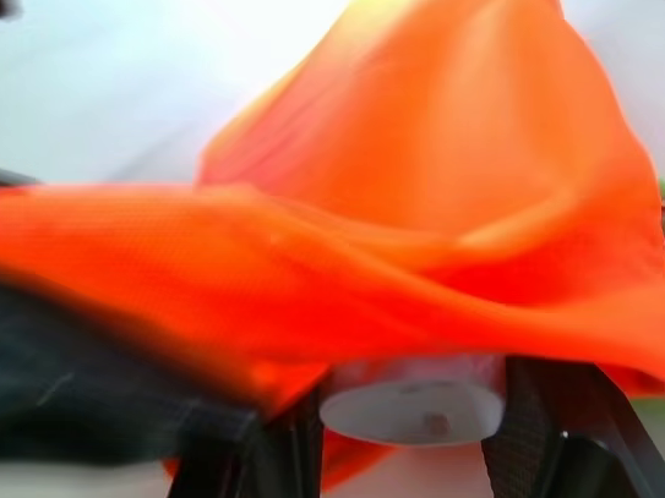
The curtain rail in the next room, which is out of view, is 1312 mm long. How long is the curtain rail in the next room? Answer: 1312 mm
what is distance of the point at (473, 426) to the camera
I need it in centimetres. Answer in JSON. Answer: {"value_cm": 7.2}
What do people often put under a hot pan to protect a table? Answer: A trivet
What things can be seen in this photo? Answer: There is an orange cloth, a white round object, black gripper parts and a pale surface behind them.
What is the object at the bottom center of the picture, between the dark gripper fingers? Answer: It is a white round object that looks like the end of a tube or a container.
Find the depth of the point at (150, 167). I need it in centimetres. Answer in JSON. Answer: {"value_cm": 21.8}
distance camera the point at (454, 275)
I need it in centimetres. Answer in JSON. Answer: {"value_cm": 6.8}
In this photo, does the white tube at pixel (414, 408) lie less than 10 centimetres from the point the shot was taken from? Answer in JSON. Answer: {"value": true}
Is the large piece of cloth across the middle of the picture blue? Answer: No, the cloth is bright orange.
